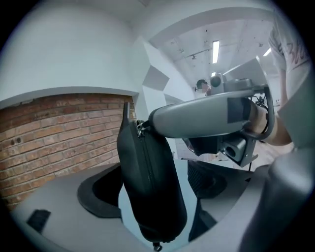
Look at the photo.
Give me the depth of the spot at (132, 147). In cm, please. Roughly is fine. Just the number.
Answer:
7
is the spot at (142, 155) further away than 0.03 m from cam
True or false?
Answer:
True
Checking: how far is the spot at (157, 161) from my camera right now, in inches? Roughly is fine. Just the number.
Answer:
3
